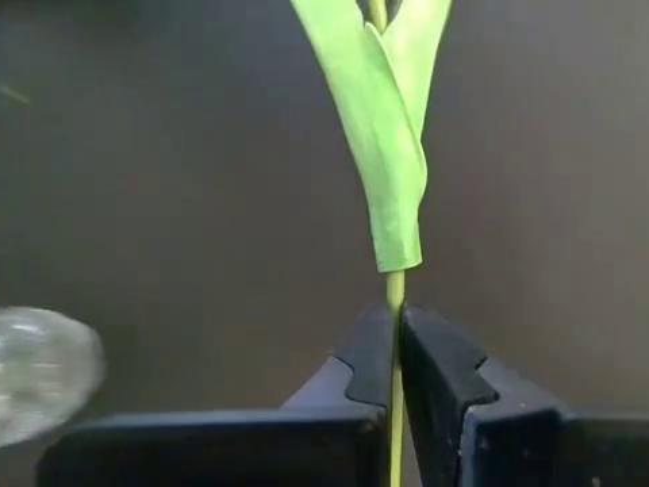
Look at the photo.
Prompt: Give me the range from the camera to the green leaf at (388, 123). Answer in inches. A rough figure will do.
Response: Around 4in

Prompt: Along the viewing direction, how far away is the spot at pixel (381, 137) (inches)? A rough figure will do.
Response: Around 4in

Prompt: Which one is farther, camera-wise: the spot at pixel (596, 157) or the spot at pixel (62, 58)?
Response: The spot at pixel (62, 58)

Prompt: I'd like the distance from the camera to the spot at pixel (244, 356). Answer in inches. A rough figure will do.
Response: Around 11in

